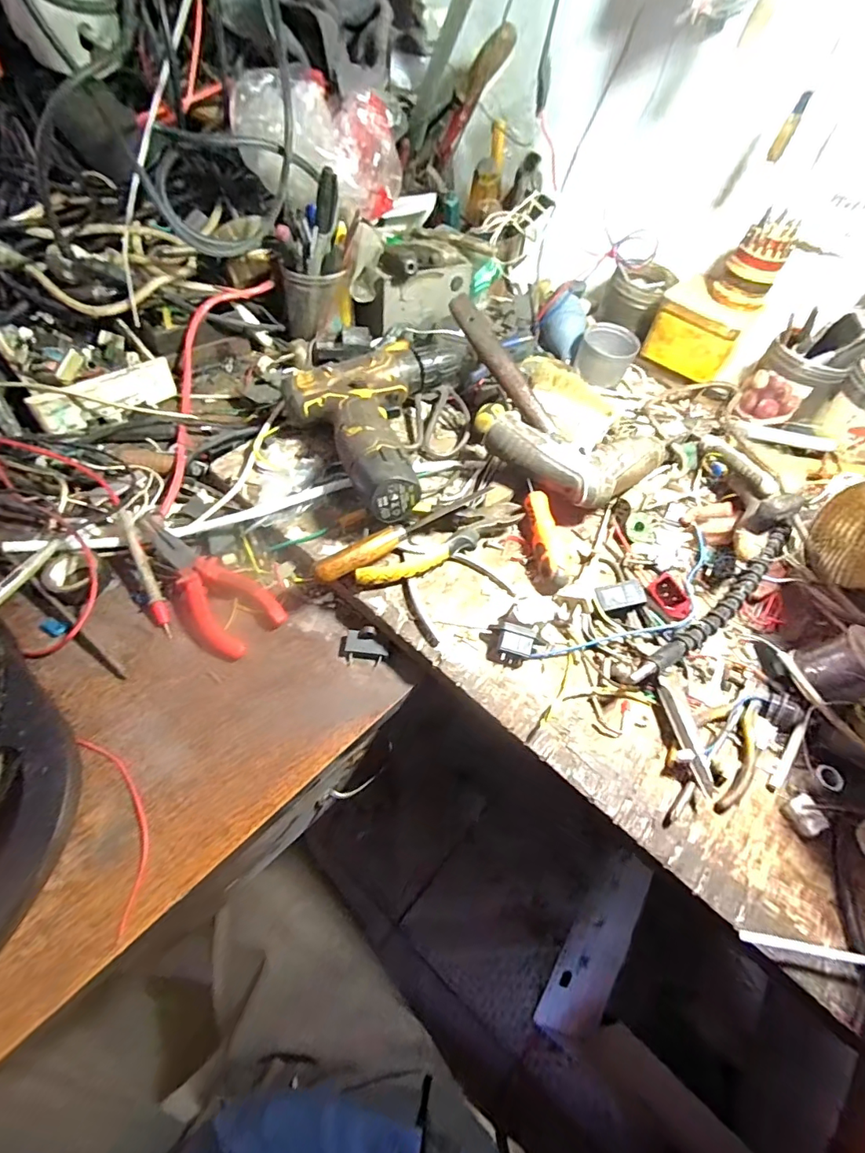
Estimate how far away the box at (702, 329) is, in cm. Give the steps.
Edges: (723, 282), (678, 377)
Real span parallel to the image plane ≈ 12.5 cm
Span in the image = √((723 - 678)² + (377 - 282)²) = 105 px
Focal length ≈ 500 px
Depth = focal length × real span / span in the image = 500 × 12.5 / 105 = 59.5 cm
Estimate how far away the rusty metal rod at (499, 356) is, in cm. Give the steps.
Edges: (457, 296), (543, 432)
Real span parallel to the image plane ≈ 16.3 cm
Span in the image = √((543 - 457)² + (432 - 296)²) = 161 px
Depth = focal length × real span / span in the image = 500 × 16.3 / 161 = 50.6 cm
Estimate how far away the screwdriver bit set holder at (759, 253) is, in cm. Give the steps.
Edges: (788, 209), (718, 303)
Real span parallel to the image plane ≈ 12.8 cm
Span in the image = √((788 - 718)² + (303 - 209)²) = 117 px
Depth = focal length × real span / span in the image = 500 × 12.8 / 117 = 54.7 cm
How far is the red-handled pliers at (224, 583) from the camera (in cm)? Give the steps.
Edges: (139, 525), (287, 619)
Real span parallel to the image plane ≈ 15.0 cm
Span in the image = √((287 - 139)² + (619 - 525)²) = 175 px
Depth = focal length × real span / span in the image = 500 × 15.0 / 175 = 42.9 cm
